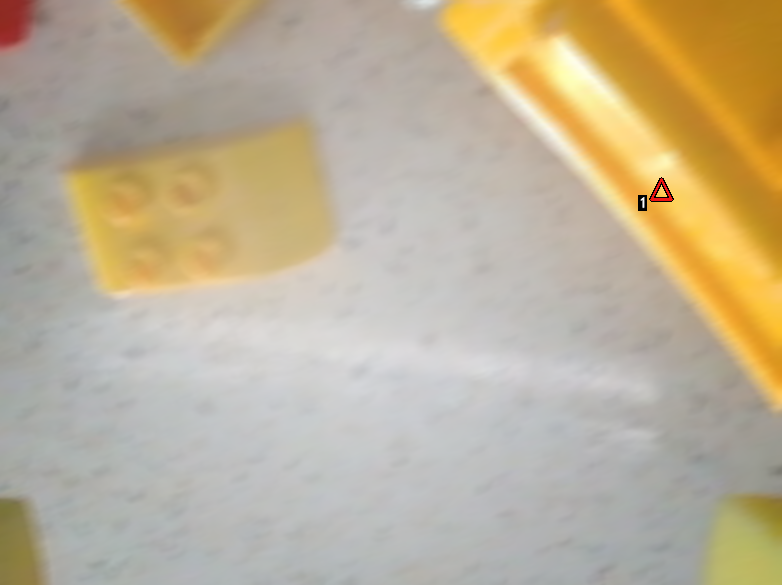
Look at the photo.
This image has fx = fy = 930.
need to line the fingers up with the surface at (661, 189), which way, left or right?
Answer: right
